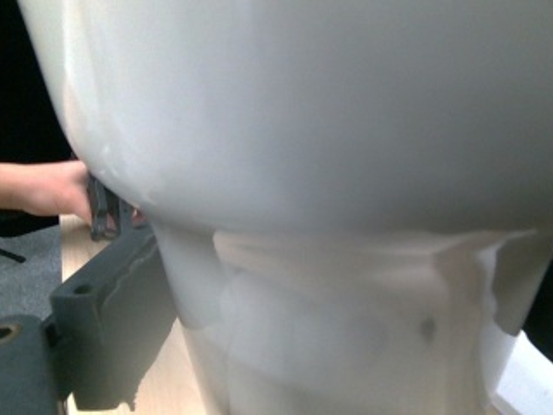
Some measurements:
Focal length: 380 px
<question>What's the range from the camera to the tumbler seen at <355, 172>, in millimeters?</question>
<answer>about 45 mm</answer>
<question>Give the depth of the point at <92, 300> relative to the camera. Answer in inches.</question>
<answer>about 2.5 in</answer>
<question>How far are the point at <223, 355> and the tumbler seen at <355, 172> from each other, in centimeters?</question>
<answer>about 4.6 cm</answer>
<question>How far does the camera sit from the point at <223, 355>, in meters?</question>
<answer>about 0.072 m</answer>
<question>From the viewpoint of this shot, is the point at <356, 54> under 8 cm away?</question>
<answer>yep</answer>
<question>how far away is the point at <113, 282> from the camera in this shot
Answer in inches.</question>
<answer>about 2.7 in</answer>
